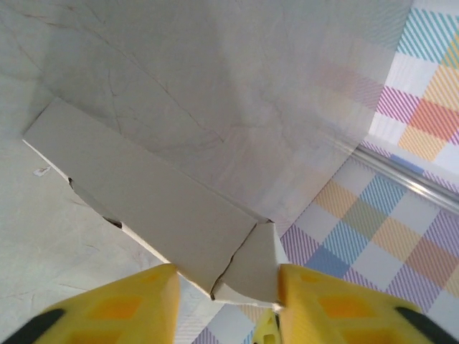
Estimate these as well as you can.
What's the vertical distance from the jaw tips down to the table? Around 128 millimeters
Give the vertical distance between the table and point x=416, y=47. Around 32 millimeters
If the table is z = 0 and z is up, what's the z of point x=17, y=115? Around 0 millimeters
